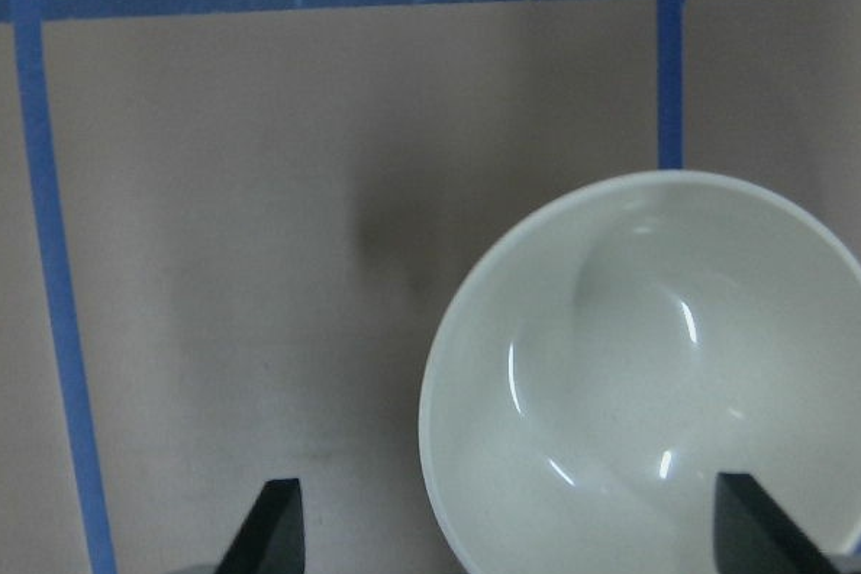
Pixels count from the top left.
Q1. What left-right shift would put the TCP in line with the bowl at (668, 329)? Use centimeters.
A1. 7 cm right

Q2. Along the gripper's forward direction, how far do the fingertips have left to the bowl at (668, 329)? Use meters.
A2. 0.11 m

